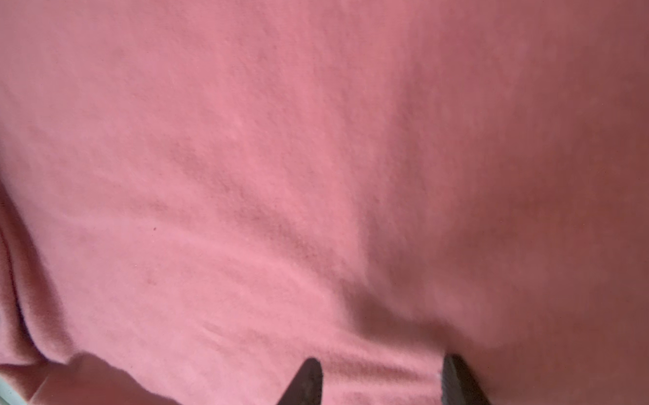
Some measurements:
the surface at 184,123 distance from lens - 11 centimeters
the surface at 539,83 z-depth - 6 centimeters
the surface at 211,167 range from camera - 11 centimeters
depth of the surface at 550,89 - 5 centimeters
